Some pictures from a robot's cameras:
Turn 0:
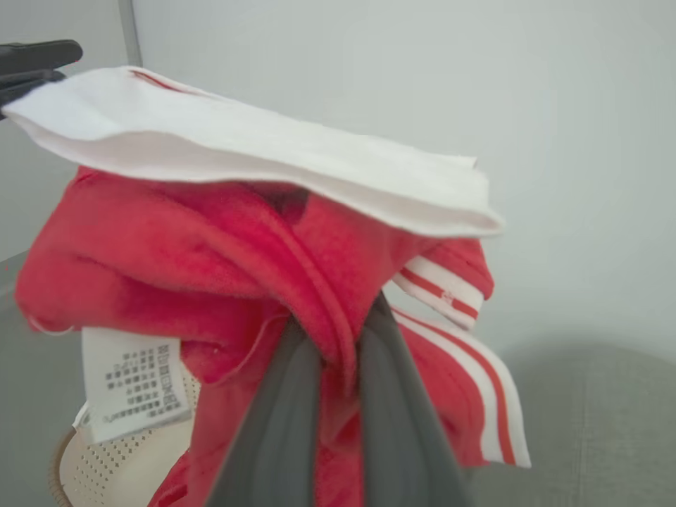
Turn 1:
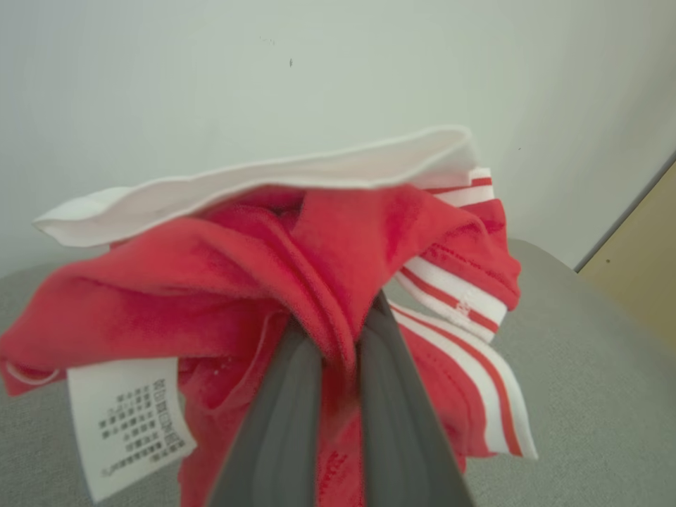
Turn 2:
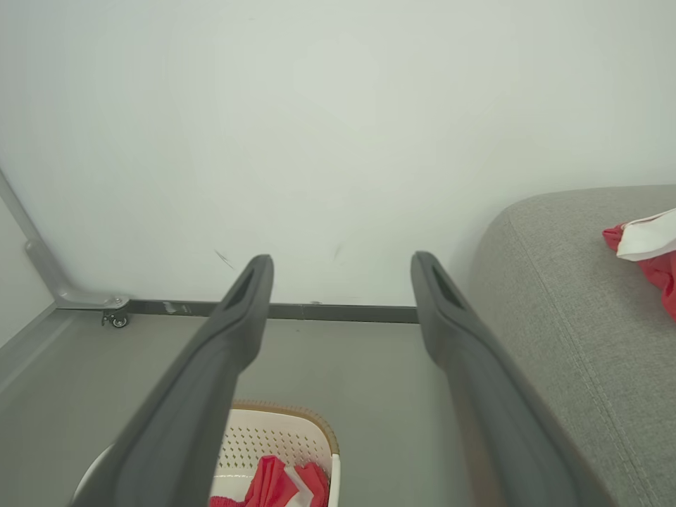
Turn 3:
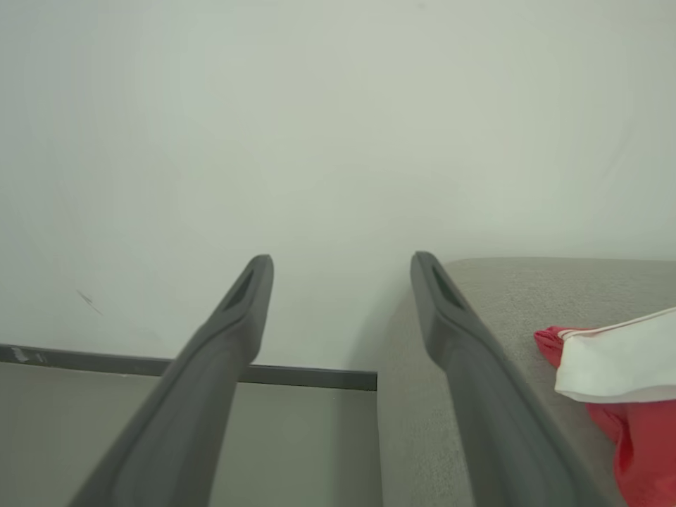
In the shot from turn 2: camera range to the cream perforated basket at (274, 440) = 19.4 in
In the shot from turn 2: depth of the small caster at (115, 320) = 33.6 in
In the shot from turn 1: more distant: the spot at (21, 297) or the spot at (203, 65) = the spot at (203, 65)
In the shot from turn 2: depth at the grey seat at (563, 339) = 11.8 in
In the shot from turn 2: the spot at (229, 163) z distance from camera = 24.7 in
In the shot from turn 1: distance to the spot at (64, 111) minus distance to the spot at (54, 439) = 4.7 in
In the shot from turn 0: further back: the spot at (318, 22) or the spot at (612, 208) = the spot at (318, 22)
